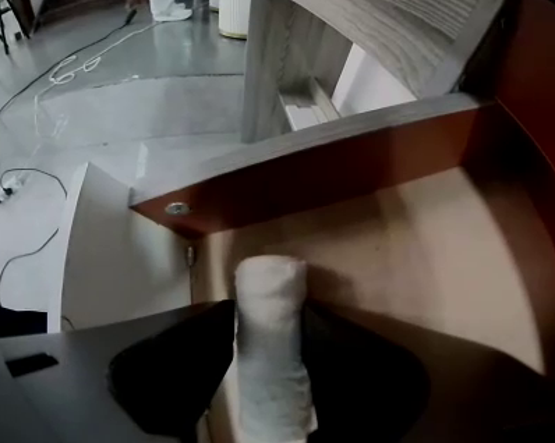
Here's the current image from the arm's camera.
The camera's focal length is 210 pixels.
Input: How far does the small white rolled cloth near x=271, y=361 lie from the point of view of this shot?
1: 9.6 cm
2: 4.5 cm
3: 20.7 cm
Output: 1
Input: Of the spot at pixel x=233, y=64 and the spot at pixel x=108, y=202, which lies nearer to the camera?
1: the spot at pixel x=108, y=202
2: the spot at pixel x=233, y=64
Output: 1
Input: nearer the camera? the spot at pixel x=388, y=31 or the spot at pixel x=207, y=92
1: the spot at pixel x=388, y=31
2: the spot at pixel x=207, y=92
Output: 1
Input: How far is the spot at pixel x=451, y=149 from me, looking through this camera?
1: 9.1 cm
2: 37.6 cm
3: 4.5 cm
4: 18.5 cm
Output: 1
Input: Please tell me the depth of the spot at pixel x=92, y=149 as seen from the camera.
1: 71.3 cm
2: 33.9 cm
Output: 1
